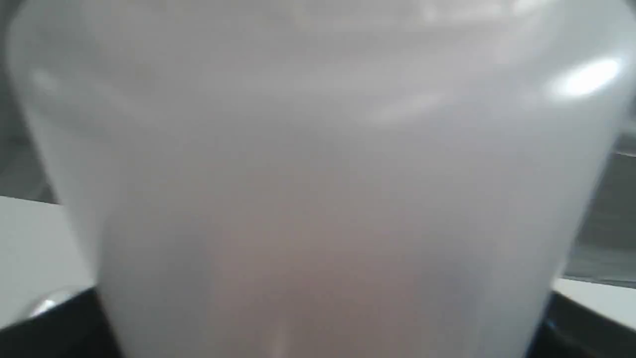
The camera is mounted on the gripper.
In camera coordinates, the spot at pixel 625,308 has a depth of 575 mm.
Seen from the camera, the spot at pixel 38,295 lies at a depth of 512 mm.
The range from the camera to the spot at pixel 613,302 is 581 mm.
The Euclidean distance from the spot at pixel 625,308 to the spot at pixel 38,295 measures 722 mm.
The estimated depth of the spot at pixel 37,296 from the camera is 510 mm.
The camera sees the spot at pixel 12,312 at a depth of 490 mm.
The actual distance between the spot at pixel 50,290 and the spot at pixel 12,312 is close to 43 mm.
